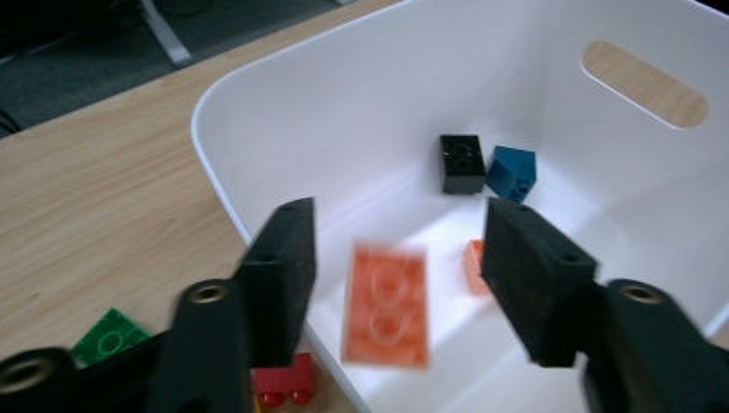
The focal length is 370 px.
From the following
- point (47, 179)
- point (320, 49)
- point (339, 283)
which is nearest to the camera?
point (320, 49)

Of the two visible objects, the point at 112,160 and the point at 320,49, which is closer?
the point at 320,49

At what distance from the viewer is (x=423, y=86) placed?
0.26 m

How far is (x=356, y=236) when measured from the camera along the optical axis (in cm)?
28.1

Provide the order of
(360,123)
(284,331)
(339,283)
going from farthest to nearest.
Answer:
(339,283), (360,123), (284,331)

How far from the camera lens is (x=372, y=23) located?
192 mm

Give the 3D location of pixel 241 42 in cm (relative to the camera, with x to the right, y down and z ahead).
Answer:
(-49.5, -66.2, 149.1)

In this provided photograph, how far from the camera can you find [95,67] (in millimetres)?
1391

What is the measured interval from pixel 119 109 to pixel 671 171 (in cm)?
46.1

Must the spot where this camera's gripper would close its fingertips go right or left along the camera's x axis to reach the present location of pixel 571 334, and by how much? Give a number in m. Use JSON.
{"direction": "right", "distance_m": 0.032}

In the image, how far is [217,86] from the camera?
0.15 m

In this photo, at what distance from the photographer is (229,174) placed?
0.18 metres

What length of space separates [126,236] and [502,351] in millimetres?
284

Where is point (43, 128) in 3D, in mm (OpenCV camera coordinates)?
(-298, -73, 344)

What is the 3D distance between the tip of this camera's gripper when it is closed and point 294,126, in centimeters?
11.6

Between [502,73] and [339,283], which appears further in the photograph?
[502,73]

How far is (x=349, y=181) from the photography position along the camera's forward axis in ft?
0.91

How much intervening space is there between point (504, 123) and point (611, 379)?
0.933ft

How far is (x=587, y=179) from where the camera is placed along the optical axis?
11.66 inches

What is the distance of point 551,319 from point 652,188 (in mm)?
248

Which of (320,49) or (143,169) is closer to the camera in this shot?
(320,49)

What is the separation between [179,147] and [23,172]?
128 millimetres

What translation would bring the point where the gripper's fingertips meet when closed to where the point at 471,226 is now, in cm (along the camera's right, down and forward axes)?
(7.3, 0.7, 17.5)

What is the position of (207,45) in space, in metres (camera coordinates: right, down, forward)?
(-0.628, -0.643, 1.477)

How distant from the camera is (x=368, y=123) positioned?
245 mm

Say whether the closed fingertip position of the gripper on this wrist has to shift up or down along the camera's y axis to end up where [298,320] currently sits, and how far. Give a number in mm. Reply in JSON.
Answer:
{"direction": "down", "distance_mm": 18}

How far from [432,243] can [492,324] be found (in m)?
0.07
